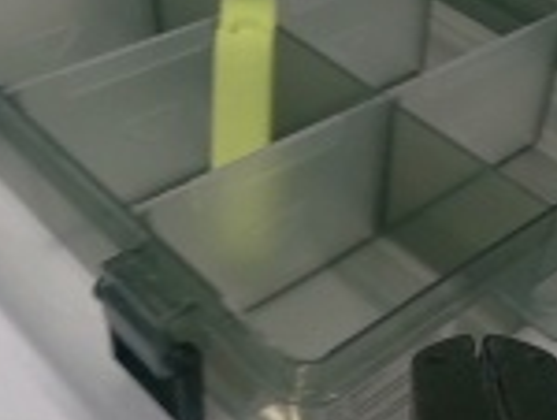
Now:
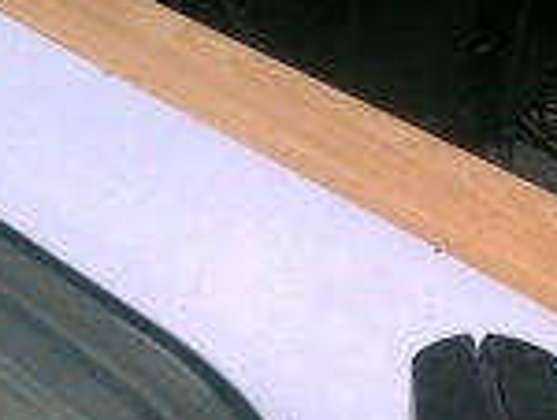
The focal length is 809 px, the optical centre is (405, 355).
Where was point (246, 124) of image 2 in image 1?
out of view
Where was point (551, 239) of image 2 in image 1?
out of view
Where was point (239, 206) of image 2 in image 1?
out of view
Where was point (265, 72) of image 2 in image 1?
out of view
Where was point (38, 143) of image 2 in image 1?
out of view
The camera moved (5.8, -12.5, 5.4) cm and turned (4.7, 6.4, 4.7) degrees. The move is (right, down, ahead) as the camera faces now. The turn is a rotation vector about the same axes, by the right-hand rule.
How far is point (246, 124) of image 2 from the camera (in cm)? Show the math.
Same point in image 1: out of view, so can't triangulate
Estimated depth ≈ 41.1 cm
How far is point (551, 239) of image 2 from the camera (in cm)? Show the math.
Same point in image 1: out of view, so can't triangulate
Estimated depth ≈ 37.0 cm
